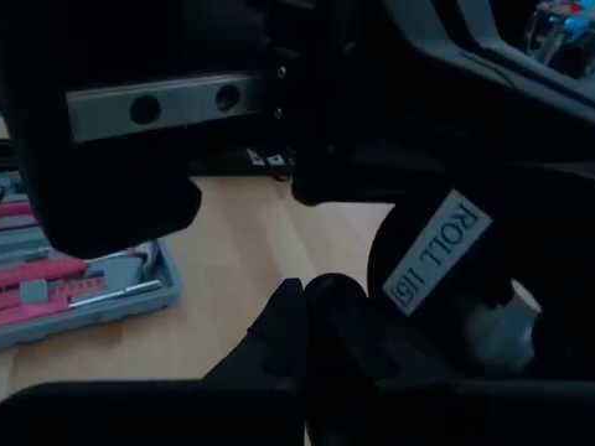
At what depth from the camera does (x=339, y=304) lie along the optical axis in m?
0.09

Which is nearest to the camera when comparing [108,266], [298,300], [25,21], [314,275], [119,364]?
[25,21]

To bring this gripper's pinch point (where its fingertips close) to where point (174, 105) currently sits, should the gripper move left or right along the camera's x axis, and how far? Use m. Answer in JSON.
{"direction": "left", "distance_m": 0.030}

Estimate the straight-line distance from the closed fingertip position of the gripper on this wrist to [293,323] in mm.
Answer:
33

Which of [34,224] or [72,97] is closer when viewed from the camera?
[72,97]

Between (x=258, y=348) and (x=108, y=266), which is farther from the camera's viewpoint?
(x=108, y=266)

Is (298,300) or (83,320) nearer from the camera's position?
(298,300)

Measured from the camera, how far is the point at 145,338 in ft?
1.19

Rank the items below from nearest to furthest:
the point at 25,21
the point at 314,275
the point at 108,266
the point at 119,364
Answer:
1. the point at 25,21
2. the point at 119,364
3. the point at 108,266
4. the point at 314,275

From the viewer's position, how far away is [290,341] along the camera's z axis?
0.07 meters

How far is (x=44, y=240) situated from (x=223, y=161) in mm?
292

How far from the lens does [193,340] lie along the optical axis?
0.38 meters

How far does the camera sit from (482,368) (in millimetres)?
97

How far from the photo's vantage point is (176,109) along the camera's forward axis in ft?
0.28

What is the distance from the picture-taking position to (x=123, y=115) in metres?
0.08

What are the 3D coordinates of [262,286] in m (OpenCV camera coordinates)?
(-0.040, 0.072, 0.449)

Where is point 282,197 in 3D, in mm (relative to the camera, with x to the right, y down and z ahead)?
(-24, -38, 605)

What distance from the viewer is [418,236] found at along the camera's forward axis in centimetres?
10.3

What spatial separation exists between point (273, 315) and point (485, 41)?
87 mm

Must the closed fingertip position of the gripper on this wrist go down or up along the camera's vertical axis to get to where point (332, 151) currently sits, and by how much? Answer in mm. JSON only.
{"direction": "up", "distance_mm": 37}

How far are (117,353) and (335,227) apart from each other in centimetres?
32.8

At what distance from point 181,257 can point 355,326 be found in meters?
0.41

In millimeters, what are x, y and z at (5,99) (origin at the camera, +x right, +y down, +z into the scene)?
(-49, -21, 64)

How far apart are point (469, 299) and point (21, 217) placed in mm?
481

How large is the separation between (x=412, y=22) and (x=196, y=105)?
0.05m

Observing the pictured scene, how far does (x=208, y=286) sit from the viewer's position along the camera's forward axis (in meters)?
0.43

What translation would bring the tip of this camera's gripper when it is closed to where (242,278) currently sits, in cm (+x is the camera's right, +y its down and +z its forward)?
(-6.6, 4.3, 34.4)
